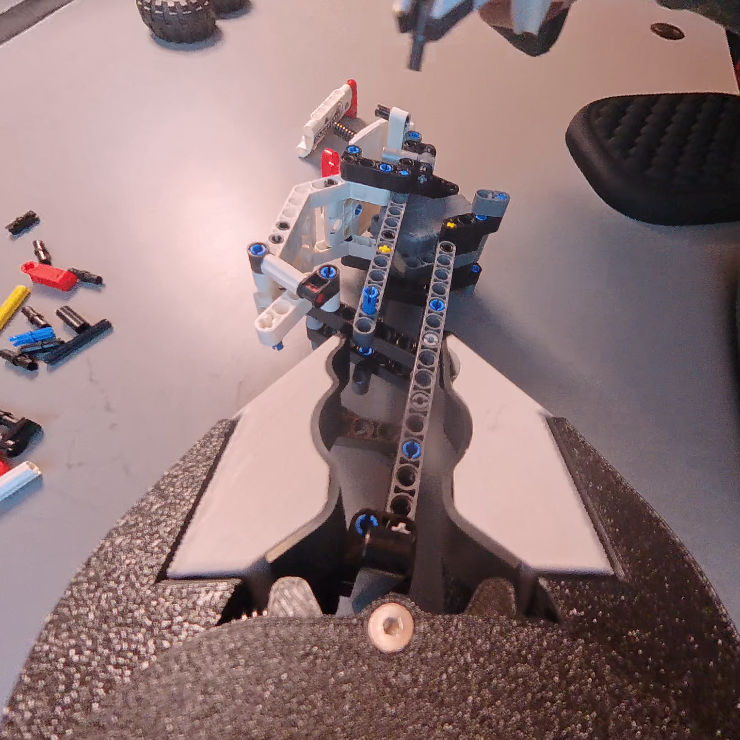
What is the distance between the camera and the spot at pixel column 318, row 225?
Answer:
0.243 m
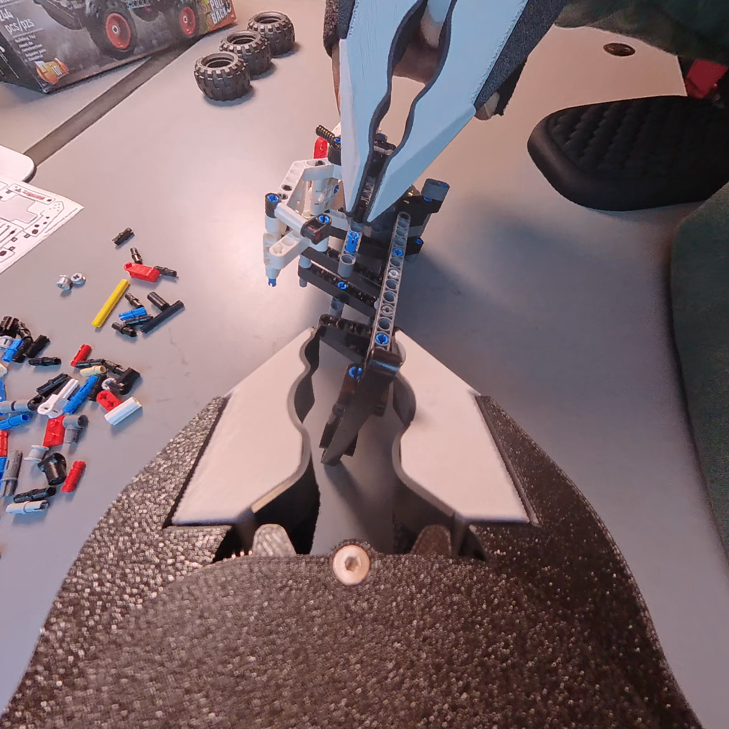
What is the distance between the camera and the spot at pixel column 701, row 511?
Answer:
0.157 m
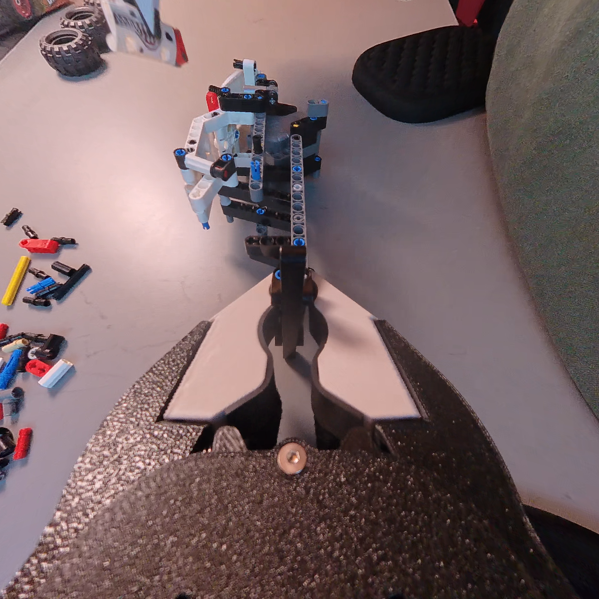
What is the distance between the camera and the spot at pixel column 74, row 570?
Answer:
0.039 m
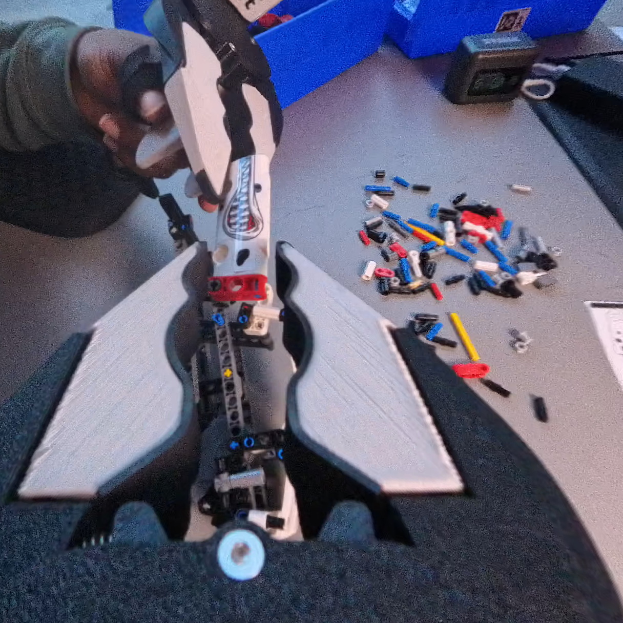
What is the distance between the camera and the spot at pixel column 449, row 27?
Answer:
0.537 m
